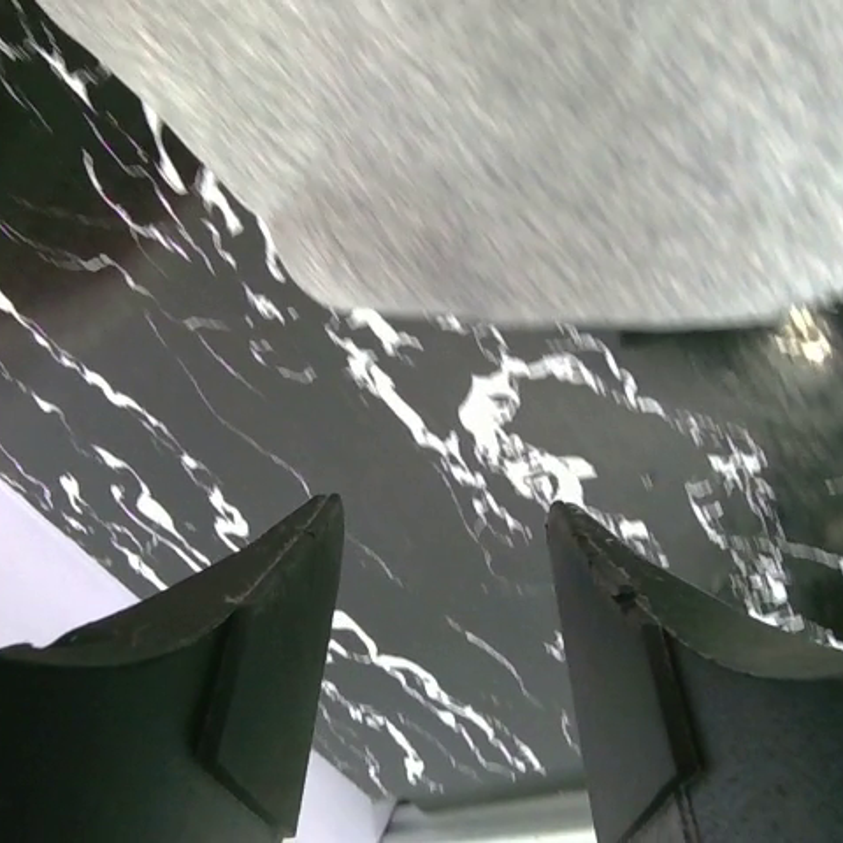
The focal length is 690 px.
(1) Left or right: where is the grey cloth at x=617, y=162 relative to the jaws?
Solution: Right
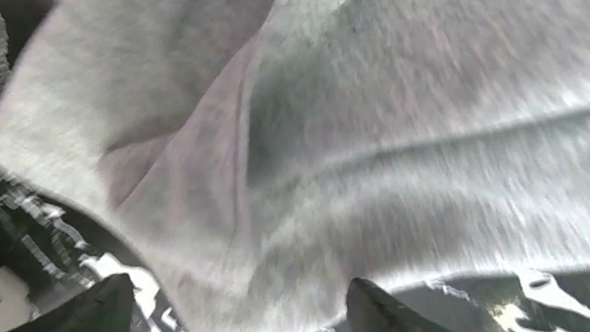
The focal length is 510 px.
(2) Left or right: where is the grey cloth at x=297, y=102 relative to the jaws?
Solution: Right
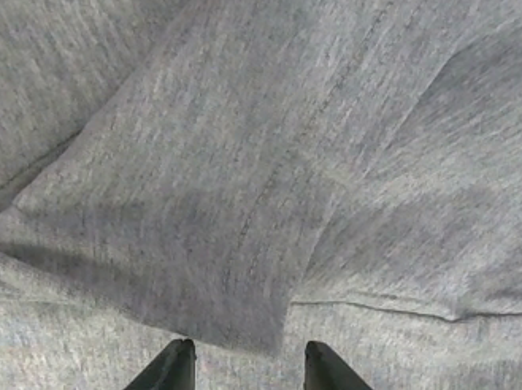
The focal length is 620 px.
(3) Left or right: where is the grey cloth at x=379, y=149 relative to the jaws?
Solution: Right
